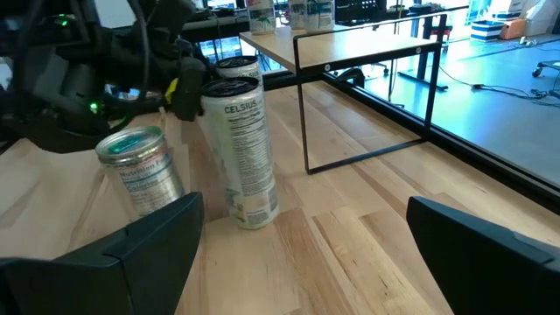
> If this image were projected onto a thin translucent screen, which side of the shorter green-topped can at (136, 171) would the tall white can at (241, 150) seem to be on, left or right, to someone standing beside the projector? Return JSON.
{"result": "right"}
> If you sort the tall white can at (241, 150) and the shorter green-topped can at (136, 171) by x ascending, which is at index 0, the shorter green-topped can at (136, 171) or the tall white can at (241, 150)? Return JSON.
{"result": "the shorter green-topped can"}
